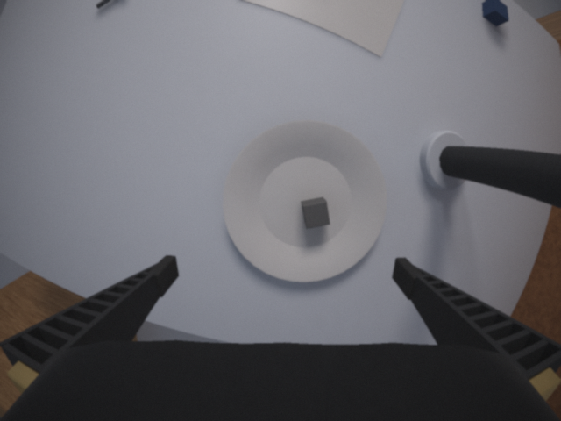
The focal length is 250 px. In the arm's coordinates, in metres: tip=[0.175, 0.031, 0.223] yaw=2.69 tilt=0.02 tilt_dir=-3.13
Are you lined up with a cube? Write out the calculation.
Cube: pixel (315, 212)
Going straight down, the gripper lands at: (282, 190)
Offset right in the picture ≈ 0.040 m
Offset up in the picture ≈ -0.024 m
Picture right, in the arm's axes = (cos(yaw), sin(yaw)) = (cos(2.69), sin(2.69)) = (-0.900, 0.436)
Picture up, in the arm's axes = (-sin(yaw), cos(yaw)) = (-0.436, -0.900)
Move = offset right × picture right + offset up × picture up = 0.040 × (-0.900, 0.436) + (-0.024) × (-0.436, -0.900) = (-0.026, 0.039) m
Target = tip + move = (0.175, 0.031) + (-0.026, 0.039) = (0.149, 0.070) m
Length of the move = √((-0.026)² + 0.039²) = 0.047 m
Lined up (within 0.02 m)? 0.047 ≥ 0.02, so no
